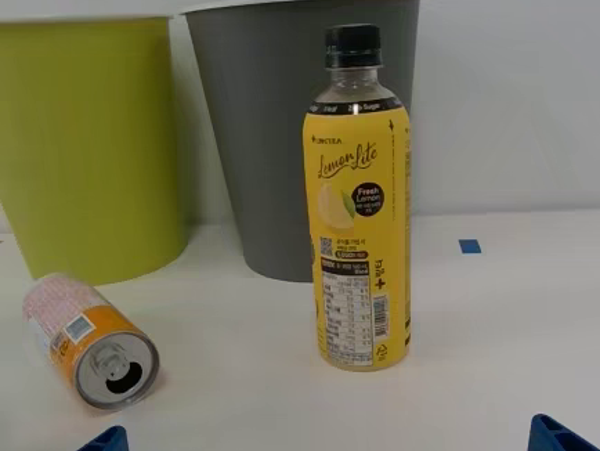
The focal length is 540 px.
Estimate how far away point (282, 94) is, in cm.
40.7
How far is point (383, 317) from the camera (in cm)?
33.7
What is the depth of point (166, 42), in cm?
49.2
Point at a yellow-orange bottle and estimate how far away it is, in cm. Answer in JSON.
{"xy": [357, 216], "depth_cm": 30.7}
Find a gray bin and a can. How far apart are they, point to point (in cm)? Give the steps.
Gray bin: pixel (270, 133), depth ≈ 42.6 cm
Can: pixel (91, 339), depth ≈ 31.9 cm
Offset in the image plane ≈ 17.7 cm
Depth offset = 42.6 − 31.9 = 10.7 cm
Distance = √(offset in the image plane² + depth offset²) = √(17.7² + 10.7²) = 20.7 cm
